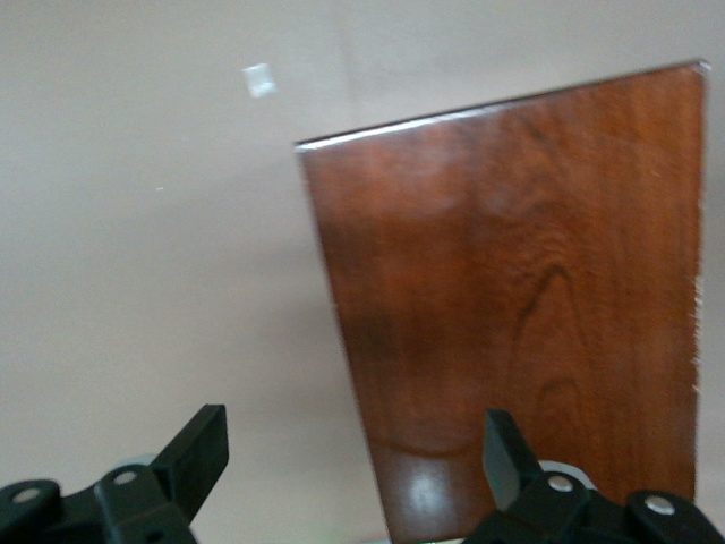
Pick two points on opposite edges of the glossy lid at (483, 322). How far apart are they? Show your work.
Actual span ≈ 25.2 cm
Endpoints: (345, 351), (697, 279)
Span in the image = √((697 − 345)² + (351 − 279)²) = 359 px
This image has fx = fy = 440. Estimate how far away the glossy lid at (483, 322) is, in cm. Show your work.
Depth = focal length × actual span ÷ span in the image = 440 × 25.2 ÷ 359 = 30.9 cm
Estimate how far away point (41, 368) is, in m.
0.56
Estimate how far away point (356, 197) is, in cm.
29.0
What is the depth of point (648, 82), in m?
0.27
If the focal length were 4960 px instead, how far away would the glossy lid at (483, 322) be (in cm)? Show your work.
Depth = focal length × actual span ÷ span in the image = 4960 × 25.2 ÷ 359 = 348.2 cm
